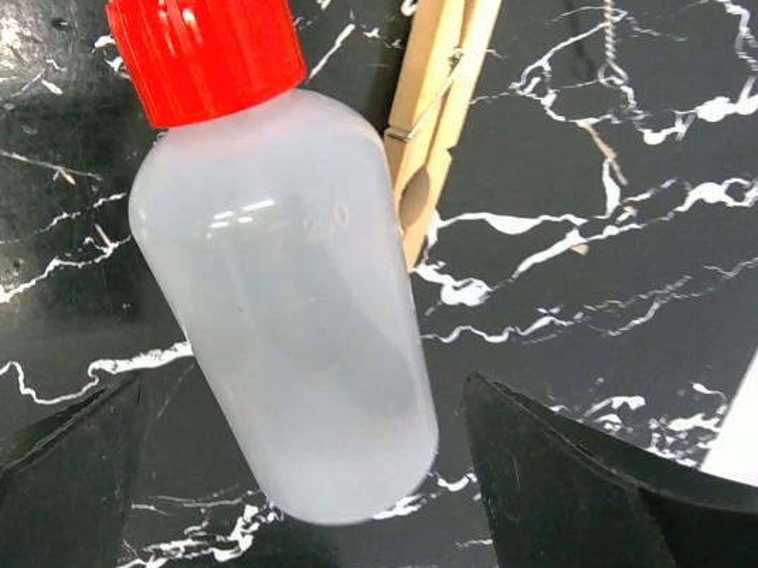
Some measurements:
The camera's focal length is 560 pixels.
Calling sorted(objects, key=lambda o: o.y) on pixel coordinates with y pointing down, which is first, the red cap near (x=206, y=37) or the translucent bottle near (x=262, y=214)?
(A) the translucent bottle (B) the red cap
(B) the red cap
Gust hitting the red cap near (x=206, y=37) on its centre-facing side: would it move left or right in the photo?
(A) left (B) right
(A) left
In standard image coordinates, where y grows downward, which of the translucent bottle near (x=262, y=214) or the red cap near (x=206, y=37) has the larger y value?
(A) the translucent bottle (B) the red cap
(A) the translucent bottle
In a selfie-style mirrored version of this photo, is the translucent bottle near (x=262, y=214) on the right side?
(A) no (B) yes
(B) yes
